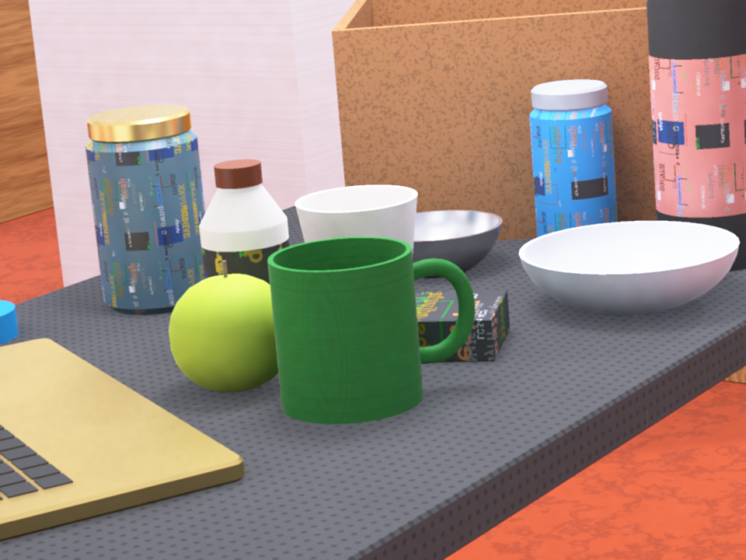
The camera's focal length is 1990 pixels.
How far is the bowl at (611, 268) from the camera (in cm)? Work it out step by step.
Real span ~ 13.1 cm
Edge pixels: (527, 272), (731, 264)
Span in pixels = sqrt((731 - 527)**2 + (272 - 264)**2) = 204 px
Distance from the camera = focal length * real span / span in pixels = 1990 * 13.1 / 204 = 127.8 cm
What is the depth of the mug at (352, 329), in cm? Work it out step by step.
Real span ~ 11.9 cm
Edge pixels: (275, 337), (474, 318)
Span in pixels = sqrt((474 - 275)**2 + (337 - 318)**2) = 200 px
Distance from the camera = focal length * real span / span in pixels = 1990 * 11.9 / 200 = 118.4 cm
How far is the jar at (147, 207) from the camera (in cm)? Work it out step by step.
Real span ~ 14.9 cm
Edge pixels: (137, 106), (159, 314)
Span in pixels = sqrt((159 - 137)**2 + (314 - 106)**2) = 209 px
Distance from the camera = focal length * real span / span in pixels = 1990 * 14.9 / 209 = 141.9 cm
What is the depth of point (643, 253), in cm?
137.7
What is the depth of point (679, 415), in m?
3.02
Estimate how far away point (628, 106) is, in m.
1.50
